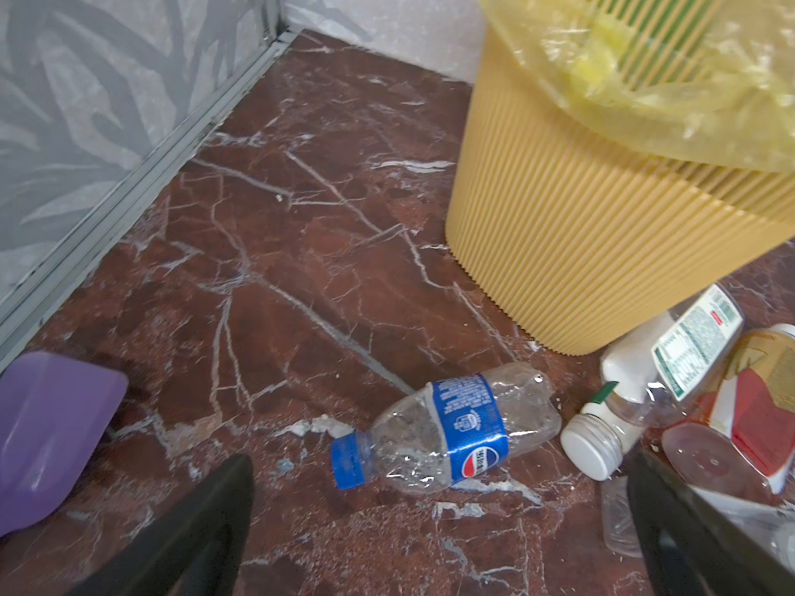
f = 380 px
The crushed blue-labelled bottle at (487, 416) — real length? [m] -> About 0.156 metres
Kindly provide the distance between the purple scoop at (26, 447) and the crushed blue-labelled bottle at (487, 416). [m] -> About 0.284 metres
